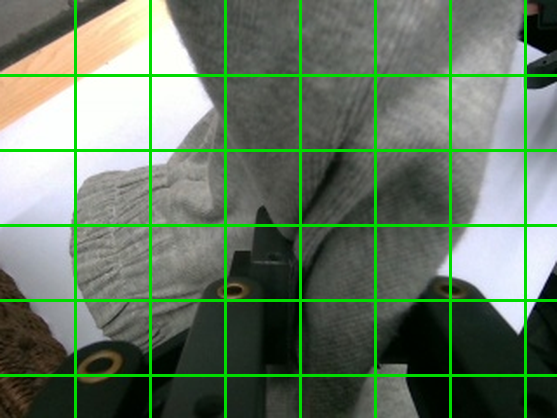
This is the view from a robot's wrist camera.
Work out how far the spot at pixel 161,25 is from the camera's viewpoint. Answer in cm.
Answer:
48.9 cm.
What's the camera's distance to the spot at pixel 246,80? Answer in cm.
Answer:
7.2 cm.
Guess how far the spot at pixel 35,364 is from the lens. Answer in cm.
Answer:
20.8 cm.
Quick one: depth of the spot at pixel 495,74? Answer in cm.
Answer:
6.4 cm.
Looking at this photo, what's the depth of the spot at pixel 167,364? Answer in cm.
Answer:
7.1 cm.
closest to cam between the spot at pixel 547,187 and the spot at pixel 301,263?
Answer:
The spot at pixel 301,263.
